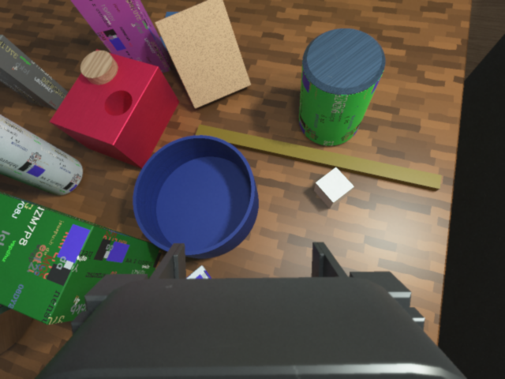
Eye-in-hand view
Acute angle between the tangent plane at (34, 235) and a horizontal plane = 0 deg
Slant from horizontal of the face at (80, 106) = 0 deg
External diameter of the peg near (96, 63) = 1.5 inches
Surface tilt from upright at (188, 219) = 90 deg
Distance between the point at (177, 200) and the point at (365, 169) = 8.8 inches
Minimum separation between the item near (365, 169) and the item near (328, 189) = 0.4 inches
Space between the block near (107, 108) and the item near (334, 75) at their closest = 6.5 inches
